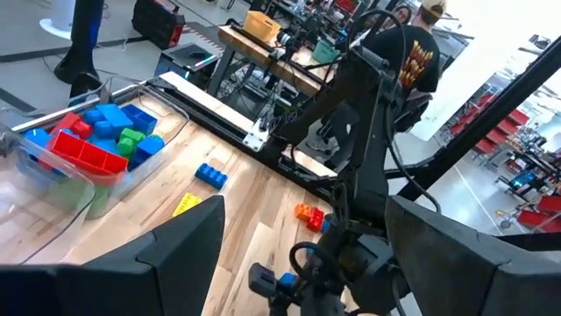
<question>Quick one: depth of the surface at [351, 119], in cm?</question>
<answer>255.7 centimeters</answer>
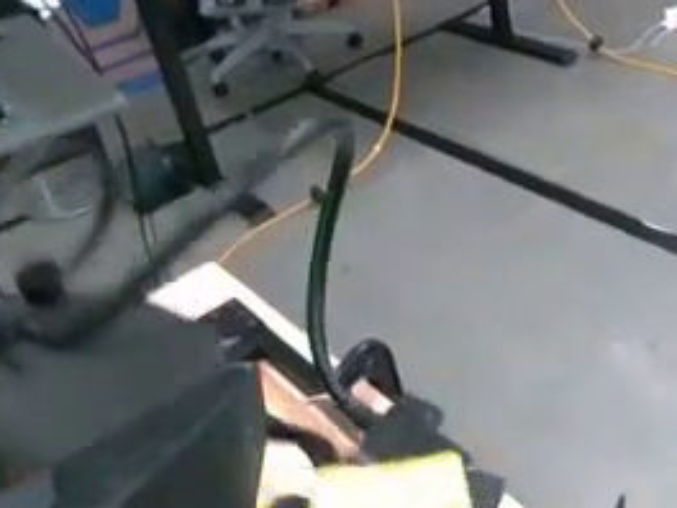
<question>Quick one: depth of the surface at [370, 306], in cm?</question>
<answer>225.5 centimeters</answer>
